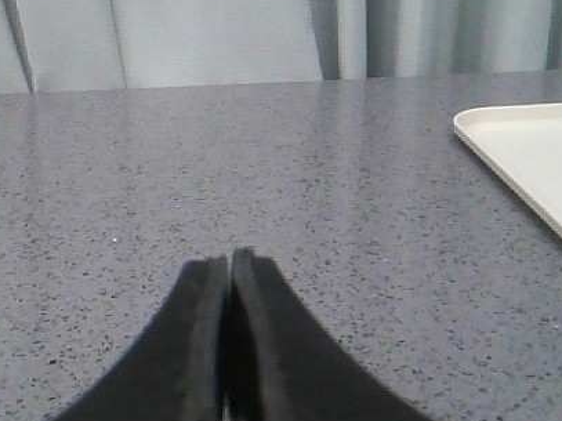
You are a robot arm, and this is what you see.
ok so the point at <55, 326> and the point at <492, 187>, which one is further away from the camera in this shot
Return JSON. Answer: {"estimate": "point at <492, 187>"}
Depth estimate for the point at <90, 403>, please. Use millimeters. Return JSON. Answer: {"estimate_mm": 73}
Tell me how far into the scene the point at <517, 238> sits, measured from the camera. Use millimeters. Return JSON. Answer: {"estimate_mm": 350}
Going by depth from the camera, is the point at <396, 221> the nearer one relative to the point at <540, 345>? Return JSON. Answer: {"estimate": false}
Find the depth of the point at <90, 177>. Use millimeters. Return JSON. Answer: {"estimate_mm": 431}
